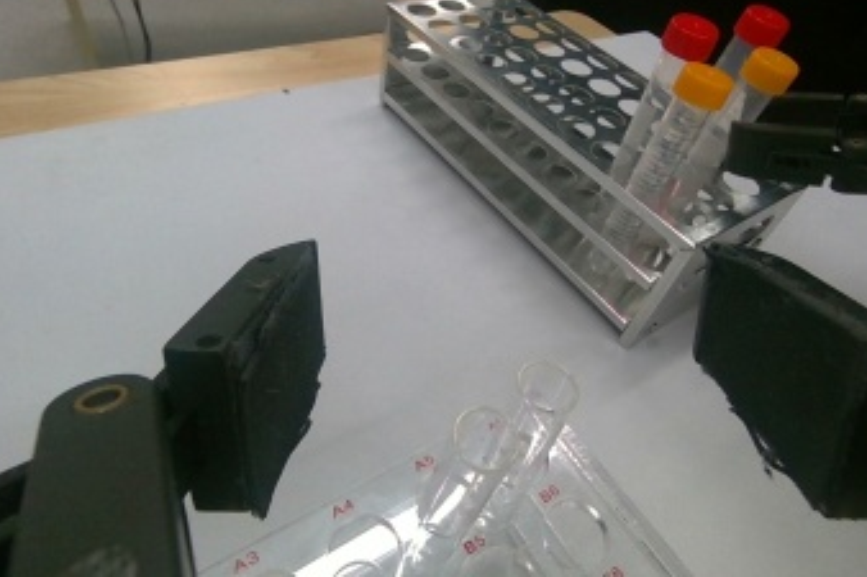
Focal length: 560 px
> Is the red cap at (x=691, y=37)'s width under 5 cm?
yep
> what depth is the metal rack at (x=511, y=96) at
About 29.0 cm from the camera.
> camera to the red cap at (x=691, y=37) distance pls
The camera is 22.7 cm from the red cap at (x=691, y=37).
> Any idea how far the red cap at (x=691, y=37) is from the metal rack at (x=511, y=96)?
9.2 cm
